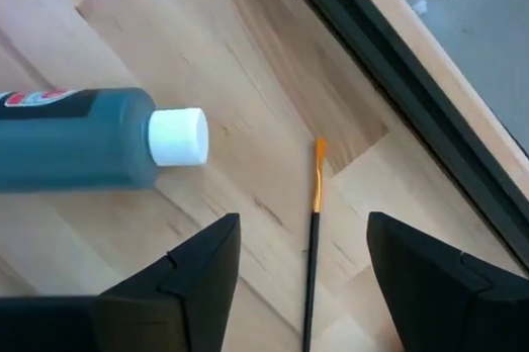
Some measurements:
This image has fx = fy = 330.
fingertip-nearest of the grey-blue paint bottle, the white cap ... The white cap
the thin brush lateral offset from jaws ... Right: 0.8 centimetres
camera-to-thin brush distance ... 19.3 centimetres
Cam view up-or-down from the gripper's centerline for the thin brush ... Down
